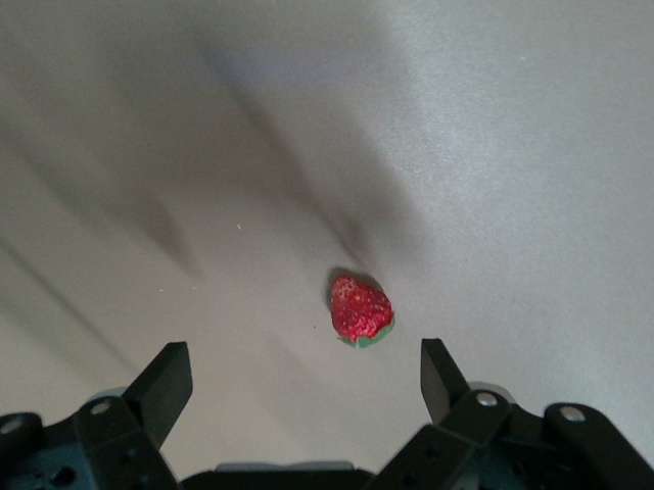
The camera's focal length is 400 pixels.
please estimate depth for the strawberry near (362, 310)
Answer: 7.7 inches
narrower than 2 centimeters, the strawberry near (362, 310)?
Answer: no
